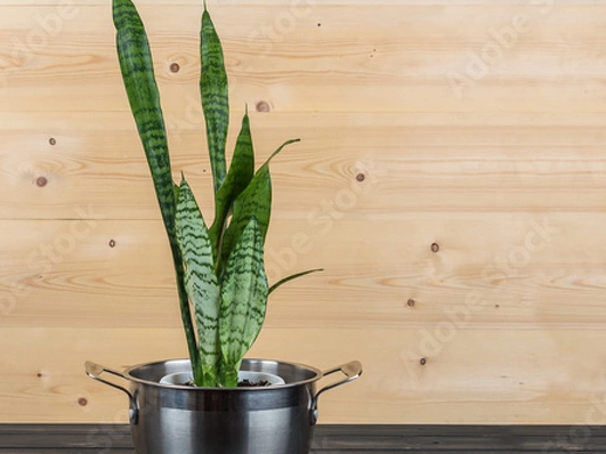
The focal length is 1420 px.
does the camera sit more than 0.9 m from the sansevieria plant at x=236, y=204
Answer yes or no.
yes
